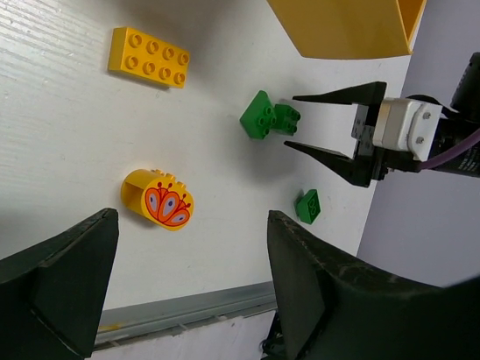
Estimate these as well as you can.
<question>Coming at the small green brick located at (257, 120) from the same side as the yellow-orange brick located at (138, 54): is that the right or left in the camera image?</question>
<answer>left</answer>
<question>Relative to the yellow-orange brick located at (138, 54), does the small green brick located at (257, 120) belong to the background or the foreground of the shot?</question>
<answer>the background</answer>
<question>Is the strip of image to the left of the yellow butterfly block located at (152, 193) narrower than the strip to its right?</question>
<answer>yes</answer>
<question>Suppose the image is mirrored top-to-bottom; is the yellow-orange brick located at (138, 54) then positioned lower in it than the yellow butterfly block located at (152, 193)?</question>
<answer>yes</answer>
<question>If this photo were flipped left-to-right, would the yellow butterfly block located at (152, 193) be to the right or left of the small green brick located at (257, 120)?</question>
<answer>right</answer>
